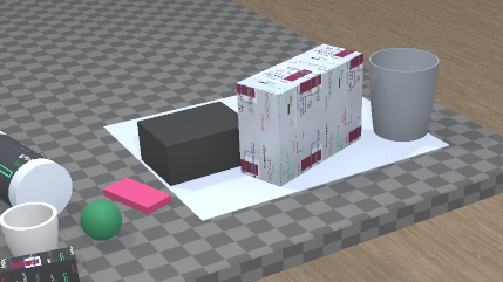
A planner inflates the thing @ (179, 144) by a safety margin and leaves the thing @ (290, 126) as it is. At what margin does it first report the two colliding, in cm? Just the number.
0.5
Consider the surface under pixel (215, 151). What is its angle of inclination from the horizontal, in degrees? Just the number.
90
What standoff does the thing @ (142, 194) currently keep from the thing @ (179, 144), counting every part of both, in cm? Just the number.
2.3
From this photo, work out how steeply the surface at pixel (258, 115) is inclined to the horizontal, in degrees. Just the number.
90
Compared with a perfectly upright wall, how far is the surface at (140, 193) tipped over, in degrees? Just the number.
90
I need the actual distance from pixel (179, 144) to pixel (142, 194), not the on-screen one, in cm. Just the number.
6.8
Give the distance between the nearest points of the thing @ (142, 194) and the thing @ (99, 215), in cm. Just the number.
3.9
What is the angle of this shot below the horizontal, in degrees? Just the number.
25
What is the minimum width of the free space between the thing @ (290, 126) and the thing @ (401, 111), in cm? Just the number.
1.4
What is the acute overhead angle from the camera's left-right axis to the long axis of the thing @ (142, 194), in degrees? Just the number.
41
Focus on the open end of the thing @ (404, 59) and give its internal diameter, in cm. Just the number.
7.9
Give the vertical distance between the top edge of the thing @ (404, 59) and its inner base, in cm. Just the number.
8.9
